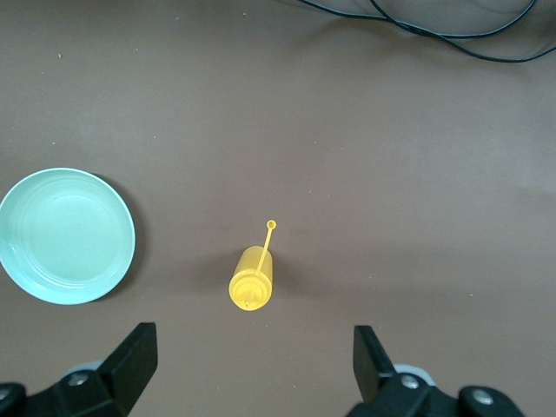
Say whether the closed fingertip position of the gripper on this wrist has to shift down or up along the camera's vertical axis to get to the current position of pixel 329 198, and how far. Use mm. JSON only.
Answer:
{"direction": "up", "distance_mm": 77}

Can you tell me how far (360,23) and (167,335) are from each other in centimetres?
55.5

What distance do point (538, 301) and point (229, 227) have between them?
0.503 metres

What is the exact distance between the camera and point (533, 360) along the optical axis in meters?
0.540

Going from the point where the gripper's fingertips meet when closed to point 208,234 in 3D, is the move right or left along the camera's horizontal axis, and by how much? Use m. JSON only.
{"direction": "left", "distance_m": 0.097}

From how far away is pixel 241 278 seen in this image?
0.371 metres

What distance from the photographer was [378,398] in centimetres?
9.7

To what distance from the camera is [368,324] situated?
526 millimetres

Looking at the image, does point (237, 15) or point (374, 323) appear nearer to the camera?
point (237, 15)

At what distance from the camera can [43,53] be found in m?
0.481

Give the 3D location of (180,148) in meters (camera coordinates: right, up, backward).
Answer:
(-0.148, 0.090, -0.496)

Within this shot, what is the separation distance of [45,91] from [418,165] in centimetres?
56.2

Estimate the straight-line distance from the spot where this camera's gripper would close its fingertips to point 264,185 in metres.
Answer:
0.354

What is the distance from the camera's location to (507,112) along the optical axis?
504 mm

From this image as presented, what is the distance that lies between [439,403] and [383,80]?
47.9 centimetres

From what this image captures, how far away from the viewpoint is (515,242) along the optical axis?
1.710ft

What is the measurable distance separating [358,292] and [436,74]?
1.145 feet

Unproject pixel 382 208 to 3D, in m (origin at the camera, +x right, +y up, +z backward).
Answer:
(0.156, 0.002, -0.511)

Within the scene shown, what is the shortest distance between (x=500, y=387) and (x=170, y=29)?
2.483 feet

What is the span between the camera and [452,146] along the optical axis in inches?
19.92

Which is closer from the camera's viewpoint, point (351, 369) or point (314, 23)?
point (314, 23)

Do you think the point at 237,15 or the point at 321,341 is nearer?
the point at 237,15

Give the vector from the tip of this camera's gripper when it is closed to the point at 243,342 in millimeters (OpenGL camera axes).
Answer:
(-46, -148, -361)

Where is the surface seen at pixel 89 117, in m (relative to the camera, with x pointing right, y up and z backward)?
(-0.281, 0.136, -0.490)

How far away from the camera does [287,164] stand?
1.647 feet
